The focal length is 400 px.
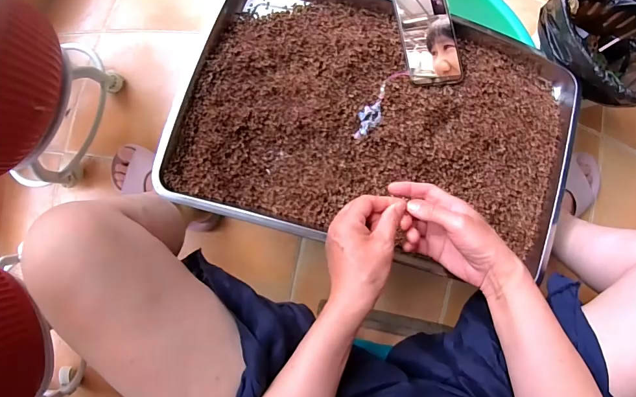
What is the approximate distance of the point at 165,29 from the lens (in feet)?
2.704

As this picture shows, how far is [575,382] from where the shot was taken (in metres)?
0.299

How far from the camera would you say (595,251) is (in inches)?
18.00

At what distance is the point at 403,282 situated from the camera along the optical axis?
2.295 feet

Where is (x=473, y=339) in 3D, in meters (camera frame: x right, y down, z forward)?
(0.190, 0.171, 0.441)

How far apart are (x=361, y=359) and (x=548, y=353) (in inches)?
8.29

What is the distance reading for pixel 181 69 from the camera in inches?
32.18

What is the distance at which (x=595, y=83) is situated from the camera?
51.0cm

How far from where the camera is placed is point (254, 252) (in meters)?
0.737

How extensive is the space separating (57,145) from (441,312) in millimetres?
916

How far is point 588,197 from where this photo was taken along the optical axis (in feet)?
2.258

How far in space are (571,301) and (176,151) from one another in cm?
56.5

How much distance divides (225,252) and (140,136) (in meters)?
0.325

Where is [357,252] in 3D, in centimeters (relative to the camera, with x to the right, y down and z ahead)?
(3.9, 5.4, 39.7)

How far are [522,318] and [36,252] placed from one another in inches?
18.71

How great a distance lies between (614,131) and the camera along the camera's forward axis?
74.1cm

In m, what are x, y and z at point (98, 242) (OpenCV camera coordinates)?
(-0.190, 0.030, 0.306)

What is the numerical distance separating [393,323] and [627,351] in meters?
0.452
